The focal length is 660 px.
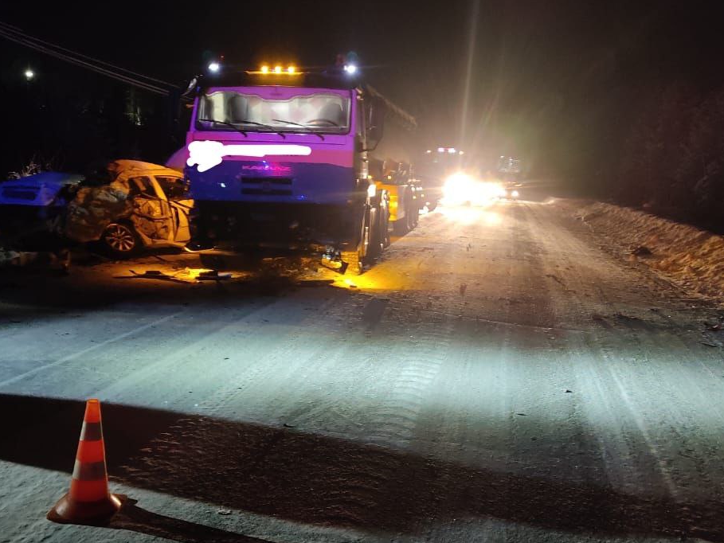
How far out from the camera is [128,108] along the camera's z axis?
46610 mm

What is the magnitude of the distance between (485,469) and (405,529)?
1.06 metres

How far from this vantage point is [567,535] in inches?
147

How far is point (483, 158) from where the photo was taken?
37346 mm

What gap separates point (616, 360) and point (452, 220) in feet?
60.9

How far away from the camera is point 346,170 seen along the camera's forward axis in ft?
36.8

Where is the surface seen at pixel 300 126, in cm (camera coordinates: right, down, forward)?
(-106, -245, 1135)

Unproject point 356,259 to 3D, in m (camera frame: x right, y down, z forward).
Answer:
(-0.12, -0.21, 12.45)

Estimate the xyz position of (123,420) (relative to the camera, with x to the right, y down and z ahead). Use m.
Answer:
(-1.84, 1.15, 4.98)

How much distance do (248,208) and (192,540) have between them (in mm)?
8480

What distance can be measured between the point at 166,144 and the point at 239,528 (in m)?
11.6

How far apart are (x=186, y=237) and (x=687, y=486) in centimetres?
1219

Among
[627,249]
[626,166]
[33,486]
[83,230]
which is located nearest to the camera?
[33,486]

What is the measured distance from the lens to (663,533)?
3.84 m

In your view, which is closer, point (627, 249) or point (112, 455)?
point (112, 455)

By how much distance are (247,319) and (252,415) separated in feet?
12.1

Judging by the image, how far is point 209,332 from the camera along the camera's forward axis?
8.01 metres

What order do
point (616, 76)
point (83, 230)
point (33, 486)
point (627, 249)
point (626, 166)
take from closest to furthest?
point (33, 486), point (83, 230), point (627, 249), point (626, 166), point (616, 76)

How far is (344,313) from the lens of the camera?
30.9 ft

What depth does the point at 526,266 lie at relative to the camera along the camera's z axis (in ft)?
48.0

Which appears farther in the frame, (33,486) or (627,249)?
(627,249)

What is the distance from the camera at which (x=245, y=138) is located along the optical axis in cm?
1129
